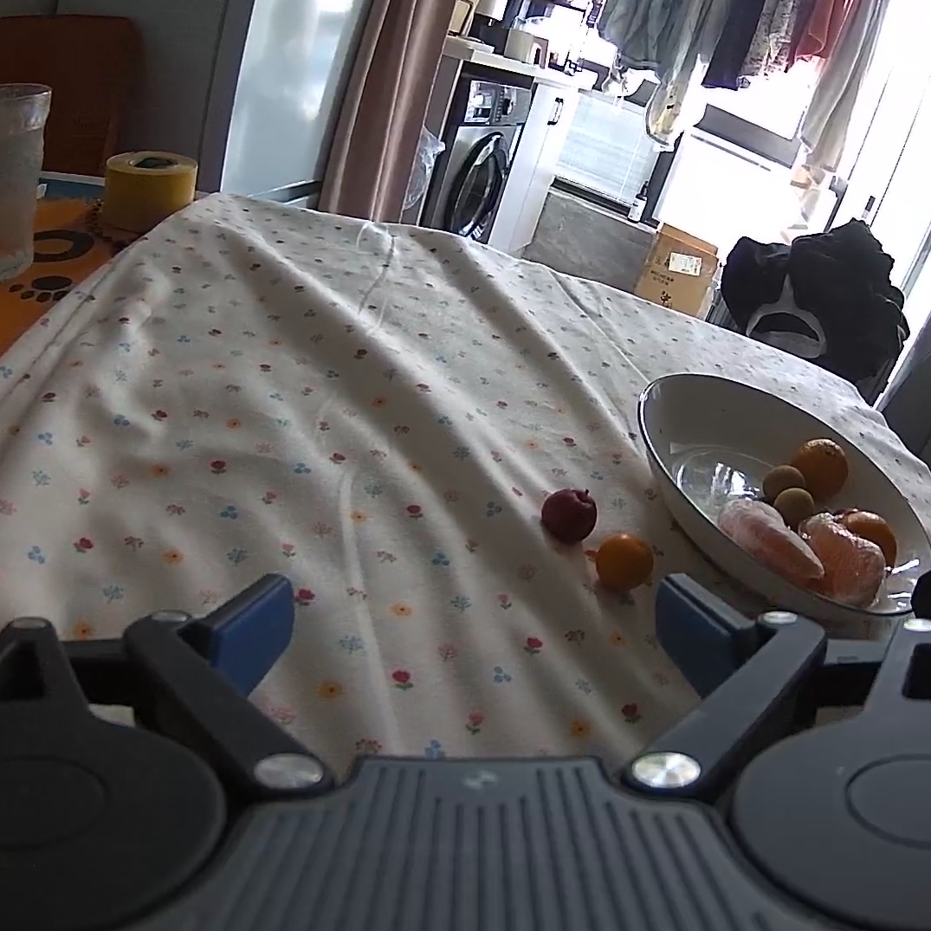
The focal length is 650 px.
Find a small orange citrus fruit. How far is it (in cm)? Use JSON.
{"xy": [623, 557], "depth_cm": 26.9}
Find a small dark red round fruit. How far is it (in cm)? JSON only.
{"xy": [570, 510], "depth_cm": 28.7}
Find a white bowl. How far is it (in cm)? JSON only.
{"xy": [714, 436], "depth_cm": 39.3}
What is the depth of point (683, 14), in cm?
174.2
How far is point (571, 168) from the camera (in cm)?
279.5
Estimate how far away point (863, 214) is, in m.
2.116
